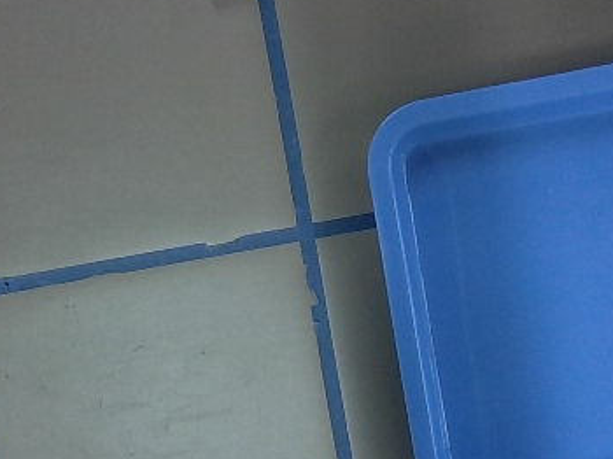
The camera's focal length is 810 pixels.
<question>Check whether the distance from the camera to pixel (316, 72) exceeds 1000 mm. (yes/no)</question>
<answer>no</answer>
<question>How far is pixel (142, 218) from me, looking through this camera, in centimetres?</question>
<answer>51.2 cm</answer>
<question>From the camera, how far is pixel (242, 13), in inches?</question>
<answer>19.9 in</answer>
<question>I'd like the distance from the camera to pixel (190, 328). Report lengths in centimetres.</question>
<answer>51.6 cm</answer>
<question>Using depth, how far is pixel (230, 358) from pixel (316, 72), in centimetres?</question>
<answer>18.8 cm</answer>
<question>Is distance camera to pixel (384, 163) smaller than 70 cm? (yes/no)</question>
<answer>yes</answer>
